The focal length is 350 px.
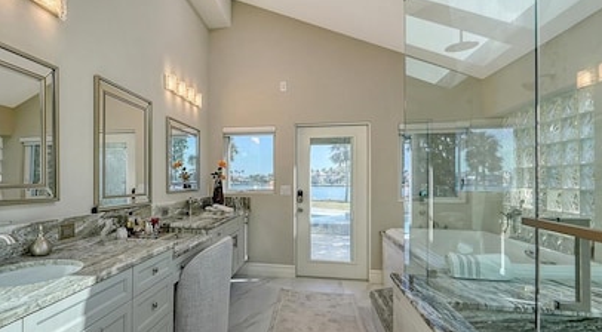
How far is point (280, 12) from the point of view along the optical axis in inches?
184

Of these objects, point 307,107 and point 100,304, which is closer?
point 100,304

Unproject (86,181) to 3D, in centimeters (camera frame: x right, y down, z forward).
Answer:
(-141, 10, 209)

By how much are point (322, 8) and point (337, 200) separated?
2336 millimetres

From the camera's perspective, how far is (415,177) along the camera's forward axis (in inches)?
123

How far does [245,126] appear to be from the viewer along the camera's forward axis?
4708mm

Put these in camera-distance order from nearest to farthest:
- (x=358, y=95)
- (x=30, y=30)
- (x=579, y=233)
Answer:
(x=579, y=233) < (x=30, y=30) < (x=358, y=95)

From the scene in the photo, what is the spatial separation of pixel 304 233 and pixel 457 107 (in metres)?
2.60

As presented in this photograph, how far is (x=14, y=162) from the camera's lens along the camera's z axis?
1.53 metres

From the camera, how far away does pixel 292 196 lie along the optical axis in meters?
4.70

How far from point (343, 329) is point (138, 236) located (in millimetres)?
1895

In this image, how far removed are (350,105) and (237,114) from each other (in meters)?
1.46

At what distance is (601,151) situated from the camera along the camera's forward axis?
2350 millimetres

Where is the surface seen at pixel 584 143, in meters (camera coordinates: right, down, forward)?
(1.57, -0.13, 2.37)

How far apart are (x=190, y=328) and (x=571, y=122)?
2.56m

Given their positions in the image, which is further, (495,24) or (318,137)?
(318,137)

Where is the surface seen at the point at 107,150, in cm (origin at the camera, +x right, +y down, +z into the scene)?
(-140, -11, 231)

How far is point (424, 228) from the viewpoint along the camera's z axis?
2.63m

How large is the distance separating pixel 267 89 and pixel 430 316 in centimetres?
359

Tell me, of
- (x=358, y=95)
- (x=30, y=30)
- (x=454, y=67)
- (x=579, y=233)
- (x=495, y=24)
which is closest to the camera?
(x=579, y=233)

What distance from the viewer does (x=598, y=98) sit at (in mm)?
2384

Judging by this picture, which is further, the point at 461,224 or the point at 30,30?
the point at 461,224

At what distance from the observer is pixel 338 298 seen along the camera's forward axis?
12.9 ft
